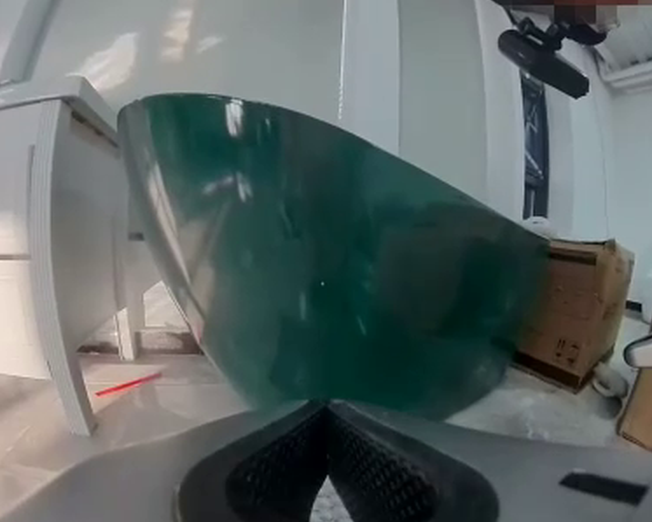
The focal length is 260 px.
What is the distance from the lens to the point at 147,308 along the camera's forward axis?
864 mm

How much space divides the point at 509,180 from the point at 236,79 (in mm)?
1582

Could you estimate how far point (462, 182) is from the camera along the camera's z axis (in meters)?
1.46

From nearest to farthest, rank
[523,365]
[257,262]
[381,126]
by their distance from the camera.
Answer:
[257,262], [523,365], [381,126]

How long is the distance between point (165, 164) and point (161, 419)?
0.62 metres

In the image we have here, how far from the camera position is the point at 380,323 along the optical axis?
1.349 ft

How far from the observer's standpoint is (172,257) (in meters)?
0.35

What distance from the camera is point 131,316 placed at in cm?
84.4

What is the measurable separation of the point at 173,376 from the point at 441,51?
214.6 cm

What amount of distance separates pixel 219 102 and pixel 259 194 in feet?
0.37

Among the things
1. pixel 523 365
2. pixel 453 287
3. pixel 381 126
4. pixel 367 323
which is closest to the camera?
pixel 367 323

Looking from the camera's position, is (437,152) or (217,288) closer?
(217,288)

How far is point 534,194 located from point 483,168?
0.83 metres

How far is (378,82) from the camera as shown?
1.10 metres

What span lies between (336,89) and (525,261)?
1.12 m

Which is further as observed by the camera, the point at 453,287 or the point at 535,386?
the point at 535,386

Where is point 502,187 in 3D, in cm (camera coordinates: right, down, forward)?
(108.6, -46.4, 144.1)

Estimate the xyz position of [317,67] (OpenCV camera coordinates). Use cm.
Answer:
(-4.4, -94.6, 113.9)

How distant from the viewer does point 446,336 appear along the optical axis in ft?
1.66

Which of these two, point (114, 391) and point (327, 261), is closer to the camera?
point (327, 261)

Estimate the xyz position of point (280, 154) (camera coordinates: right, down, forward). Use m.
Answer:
(-0.050, -0.119, 0.283)

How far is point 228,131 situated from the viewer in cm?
26.9

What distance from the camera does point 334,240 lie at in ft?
1.12
